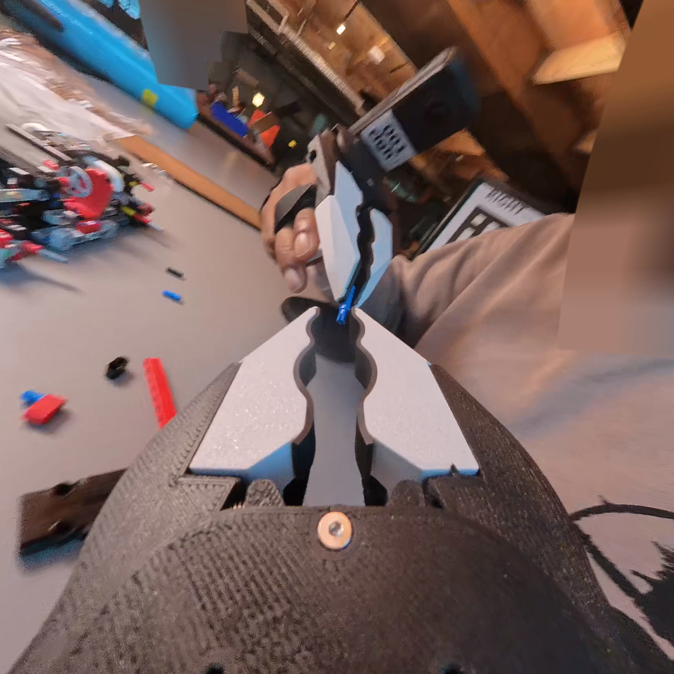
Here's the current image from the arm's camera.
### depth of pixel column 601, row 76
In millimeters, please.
About 2989mm

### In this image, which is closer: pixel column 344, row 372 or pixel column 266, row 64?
Pixel column 344, row 372

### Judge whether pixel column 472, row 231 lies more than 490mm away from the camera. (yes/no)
Yes

